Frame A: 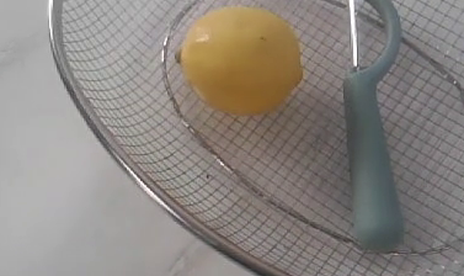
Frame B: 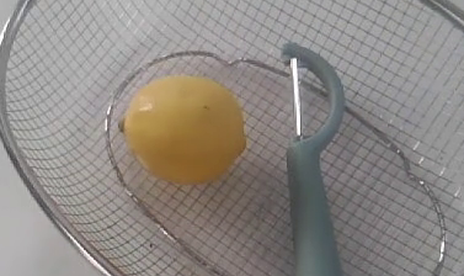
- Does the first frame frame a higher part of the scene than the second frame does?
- no
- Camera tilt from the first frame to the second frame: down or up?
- up
